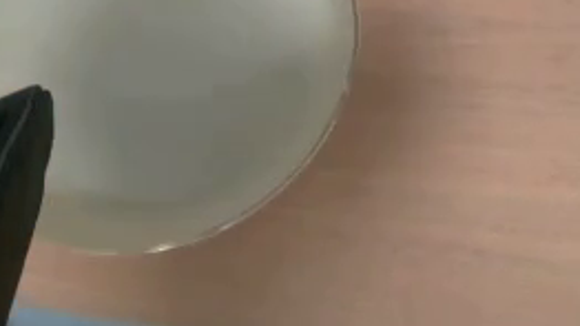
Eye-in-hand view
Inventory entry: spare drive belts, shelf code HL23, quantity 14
### Depth to the spot at [317, 249], please. Use m.
0.231 m

### What's the straight distance from the dish at [147, 54] over to the spot at [457, 136]? Use m.
0.112 m

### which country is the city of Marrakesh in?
Marrakesh is in Morocco.

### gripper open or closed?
Can't tell from this view

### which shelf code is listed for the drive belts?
HL23

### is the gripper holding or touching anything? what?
Can't tell, only one finger shows

### What's the distance from my viewpoint to the dish at [147, 54]? Use m.
0.260 m

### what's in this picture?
A pale, round dish on a light wooden surface, with a dark gripper finger at the left edge and a bit of blue at the bottom left.

